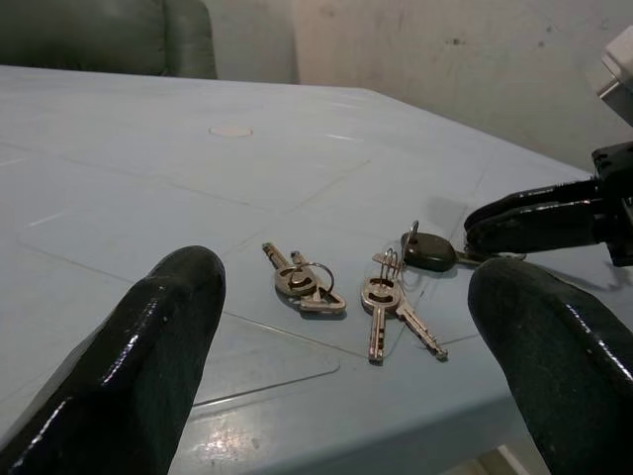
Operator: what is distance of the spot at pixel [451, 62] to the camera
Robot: Approximately 90.1 centimeters.
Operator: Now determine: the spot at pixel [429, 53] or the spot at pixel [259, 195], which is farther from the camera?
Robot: The spot at pixel [429, 53].
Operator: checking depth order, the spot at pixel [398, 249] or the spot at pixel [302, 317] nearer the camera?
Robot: The spot at pixel [302, 317].
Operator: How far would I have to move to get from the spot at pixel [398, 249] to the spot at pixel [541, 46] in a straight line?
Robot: Approximately 71.4 centimeters.
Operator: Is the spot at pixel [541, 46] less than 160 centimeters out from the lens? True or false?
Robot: True.
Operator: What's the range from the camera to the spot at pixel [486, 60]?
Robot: Approximately 83.7 centimeters.
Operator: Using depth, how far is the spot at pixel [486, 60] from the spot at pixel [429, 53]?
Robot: Approximately 15.7 centimeters.
